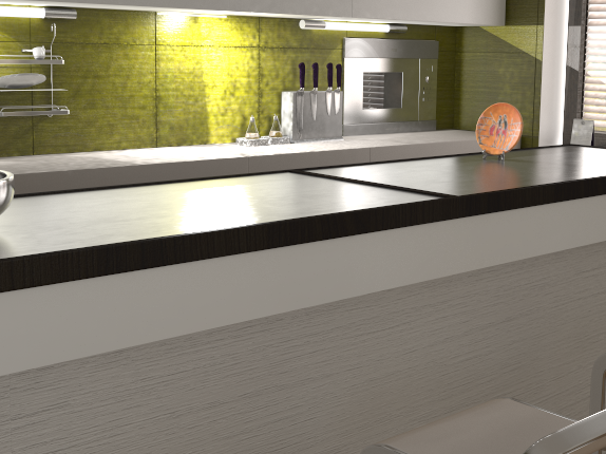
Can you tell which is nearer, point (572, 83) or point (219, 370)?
point (219, 370)

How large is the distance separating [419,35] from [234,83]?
3.88ft

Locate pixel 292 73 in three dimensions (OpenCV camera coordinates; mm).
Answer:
(-45, -697, 4224)

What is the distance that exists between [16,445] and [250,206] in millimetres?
697

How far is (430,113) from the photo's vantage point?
15.9 ft

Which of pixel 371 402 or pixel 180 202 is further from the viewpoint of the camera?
pixel 371 402

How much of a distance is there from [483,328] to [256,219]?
1.06 m

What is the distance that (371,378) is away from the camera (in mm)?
2483

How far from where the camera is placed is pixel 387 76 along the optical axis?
4.60 metres

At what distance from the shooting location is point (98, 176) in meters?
3.16

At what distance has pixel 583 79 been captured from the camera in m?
4.56

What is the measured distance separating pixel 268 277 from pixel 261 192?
0.46 metres

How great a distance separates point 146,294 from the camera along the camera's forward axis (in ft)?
5.75

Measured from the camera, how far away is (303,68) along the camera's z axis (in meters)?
4.05

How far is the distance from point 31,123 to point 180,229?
182cm

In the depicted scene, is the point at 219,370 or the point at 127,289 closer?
the point at 127,289

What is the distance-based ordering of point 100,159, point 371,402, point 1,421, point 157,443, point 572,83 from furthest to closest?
point 572,83
point 100,159
point 371,402
point 157,443
point 1,421

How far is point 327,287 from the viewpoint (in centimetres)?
205

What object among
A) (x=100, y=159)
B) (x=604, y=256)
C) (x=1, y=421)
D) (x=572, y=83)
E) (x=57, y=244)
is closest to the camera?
(x=57, y=244)

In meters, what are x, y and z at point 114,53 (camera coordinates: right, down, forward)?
(-0.73, -0.67, 3.64)

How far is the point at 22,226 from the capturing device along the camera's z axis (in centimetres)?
188

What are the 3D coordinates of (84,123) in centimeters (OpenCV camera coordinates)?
(-83, -40, 360)

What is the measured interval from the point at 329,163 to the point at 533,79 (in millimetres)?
1348
